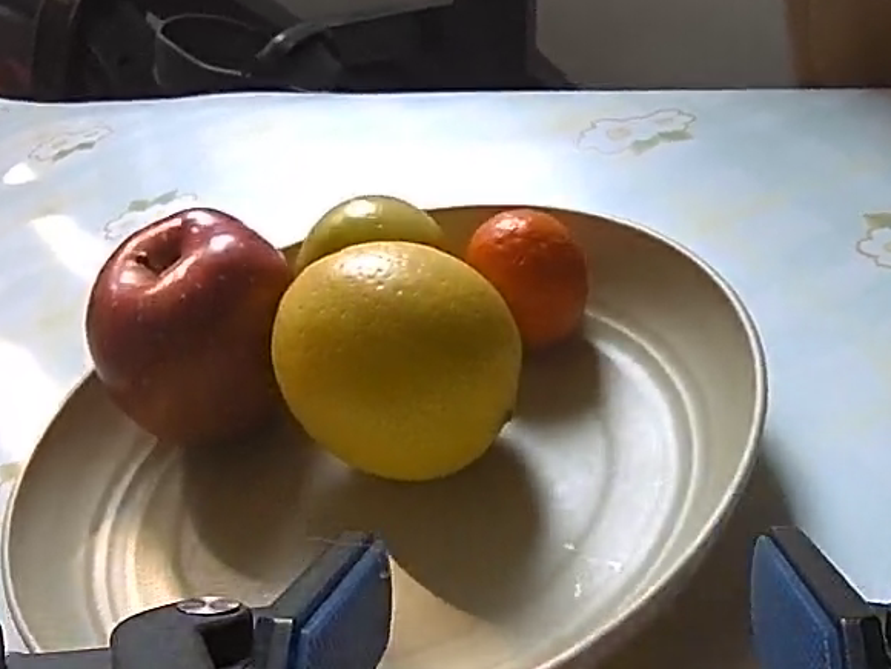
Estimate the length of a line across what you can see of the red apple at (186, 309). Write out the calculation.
True span ≈ 6.5 cm
Edge pixels: (174, 442), (197, 207)
Span in the image = √((197 − 174)² + (442 − 207)²) = 236 px
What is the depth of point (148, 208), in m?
0.476
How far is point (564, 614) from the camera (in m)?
0.243
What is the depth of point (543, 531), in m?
0.267
